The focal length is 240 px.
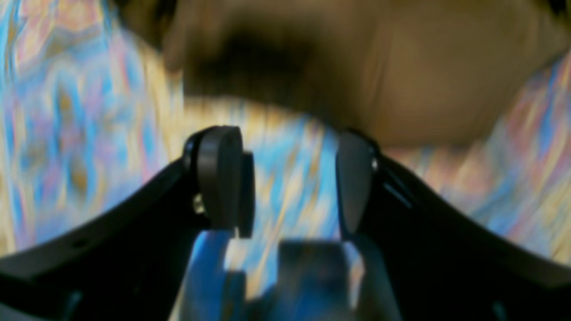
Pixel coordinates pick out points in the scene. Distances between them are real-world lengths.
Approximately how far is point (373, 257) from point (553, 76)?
0.511ft

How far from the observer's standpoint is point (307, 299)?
12.4 centimetres

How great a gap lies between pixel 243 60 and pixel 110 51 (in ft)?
0.267

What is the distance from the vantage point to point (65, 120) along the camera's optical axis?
0.139m

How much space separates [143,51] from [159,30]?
1.6 centimetres

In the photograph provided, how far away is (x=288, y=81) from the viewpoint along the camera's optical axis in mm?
144

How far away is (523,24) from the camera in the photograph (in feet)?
0.478

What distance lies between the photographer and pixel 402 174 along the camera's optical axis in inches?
3.10

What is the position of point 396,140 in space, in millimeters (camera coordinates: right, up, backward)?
(62, 11, -135)

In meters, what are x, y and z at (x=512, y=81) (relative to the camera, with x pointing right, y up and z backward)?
(0.132, 0.046, -0.139)

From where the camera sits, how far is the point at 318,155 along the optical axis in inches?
5.38

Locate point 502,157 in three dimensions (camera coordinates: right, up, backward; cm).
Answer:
(12.3, 0.2, -13.7)

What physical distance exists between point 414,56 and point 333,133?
6.6cm

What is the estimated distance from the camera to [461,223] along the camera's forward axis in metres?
0.061

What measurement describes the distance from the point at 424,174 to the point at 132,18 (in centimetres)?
19.6

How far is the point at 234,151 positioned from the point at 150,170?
64 mm

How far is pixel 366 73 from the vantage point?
5.48 inches

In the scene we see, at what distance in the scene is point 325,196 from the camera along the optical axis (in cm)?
13.3
